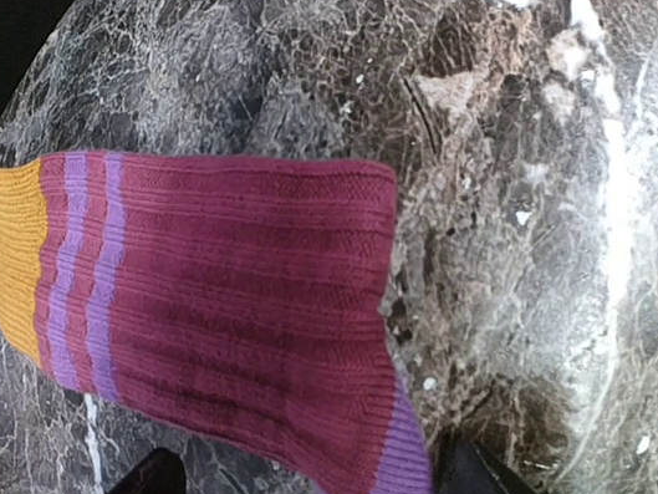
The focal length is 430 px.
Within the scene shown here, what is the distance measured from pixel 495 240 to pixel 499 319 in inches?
0.75

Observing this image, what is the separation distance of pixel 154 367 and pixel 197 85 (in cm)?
8.8

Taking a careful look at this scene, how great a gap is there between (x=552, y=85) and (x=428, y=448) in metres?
0.099

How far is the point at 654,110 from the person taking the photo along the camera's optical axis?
84 millimetres

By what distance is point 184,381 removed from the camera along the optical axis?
0.110 metres

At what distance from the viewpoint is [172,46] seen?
129 millimetres

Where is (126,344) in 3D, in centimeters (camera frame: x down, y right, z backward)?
(3.0, -6.1, -11.8)

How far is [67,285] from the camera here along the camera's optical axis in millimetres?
122

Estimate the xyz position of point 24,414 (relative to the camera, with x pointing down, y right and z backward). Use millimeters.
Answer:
(82, -145, -158)

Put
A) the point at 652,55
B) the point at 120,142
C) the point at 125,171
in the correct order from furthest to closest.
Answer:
the point at 120,142 > the point at 125,171 > the point at 652,55

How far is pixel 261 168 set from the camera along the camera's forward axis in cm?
10.3

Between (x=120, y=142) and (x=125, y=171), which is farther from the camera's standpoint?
(x=120, y=142)

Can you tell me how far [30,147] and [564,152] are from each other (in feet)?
0.659

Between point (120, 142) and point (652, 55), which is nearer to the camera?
point (652, 55)

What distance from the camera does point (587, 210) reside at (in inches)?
3.59

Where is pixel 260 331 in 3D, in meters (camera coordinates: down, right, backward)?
(0.020, -0.016, -0.100)

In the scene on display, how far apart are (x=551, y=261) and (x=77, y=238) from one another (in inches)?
5.45

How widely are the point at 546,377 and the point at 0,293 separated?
186 mm

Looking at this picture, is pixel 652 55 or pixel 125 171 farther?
pixel 125 171

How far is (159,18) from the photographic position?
132 mm

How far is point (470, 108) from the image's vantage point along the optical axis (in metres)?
0.100

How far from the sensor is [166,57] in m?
0.130

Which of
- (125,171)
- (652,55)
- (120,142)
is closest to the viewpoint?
(652,55)
